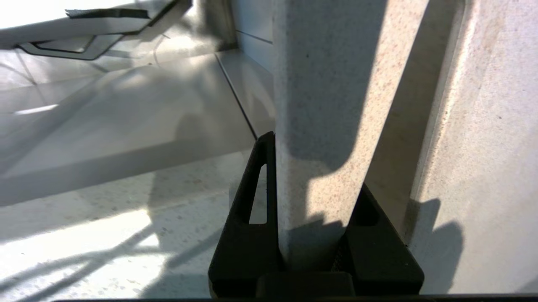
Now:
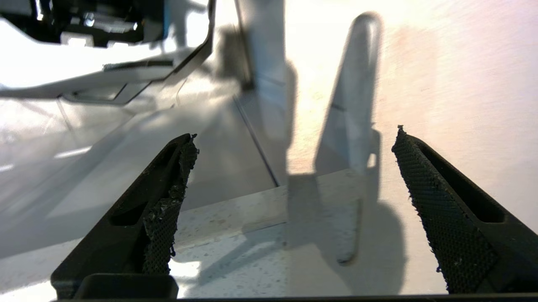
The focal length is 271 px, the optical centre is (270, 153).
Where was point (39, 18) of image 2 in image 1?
out of view
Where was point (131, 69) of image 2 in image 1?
[100, 19]
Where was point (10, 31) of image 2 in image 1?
out of view
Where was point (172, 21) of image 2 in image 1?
out of view
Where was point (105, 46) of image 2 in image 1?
out of view
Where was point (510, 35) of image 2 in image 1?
out of view
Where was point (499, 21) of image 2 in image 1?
out of view
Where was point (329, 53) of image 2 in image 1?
out of view
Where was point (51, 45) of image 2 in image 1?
out of view
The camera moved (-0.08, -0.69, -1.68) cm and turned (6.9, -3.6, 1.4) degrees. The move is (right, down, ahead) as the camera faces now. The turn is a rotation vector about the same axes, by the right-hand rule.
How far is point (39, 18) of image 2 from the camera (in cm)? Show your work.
Match in image 1: out of view, so can't triangulate
Depth by eye ≈ 58.7 cm
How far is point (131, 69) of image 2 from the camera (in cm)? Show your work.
Match in image 1: (100, 19)
Lens distortion: small
Without the rotation = (100, 19) rotated by (-6.9, 3.6, -1.4) degrees = (128, 65)
Shift in y = 65 - 69 = -4 px, too small to triangulate
Depth by eye ≈ 62.5 cm
